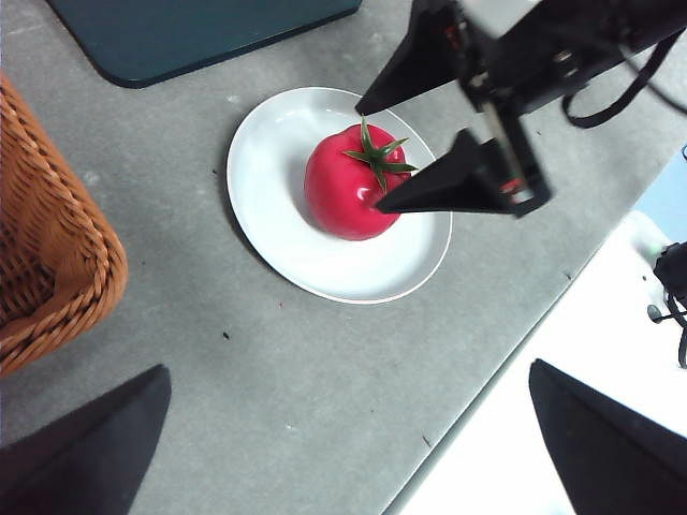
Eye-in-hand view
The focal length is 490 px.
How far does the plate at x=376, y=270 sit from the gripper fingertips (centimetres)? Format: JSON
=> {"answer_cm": 25.8}
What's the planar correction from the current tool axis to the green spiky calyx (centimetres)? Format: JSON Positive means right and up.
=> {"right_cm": 1.6, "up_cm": 2.0}
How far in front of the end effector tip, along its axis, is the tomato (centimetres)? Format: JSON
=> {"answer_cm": 23.2}
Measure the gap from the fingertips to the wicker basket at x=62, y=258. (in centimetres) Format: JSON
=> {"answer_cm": 21.5}
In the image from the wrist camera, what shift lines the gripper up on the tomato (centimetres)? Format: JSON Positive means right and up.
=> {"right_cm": 0.3, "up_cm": 1.3}
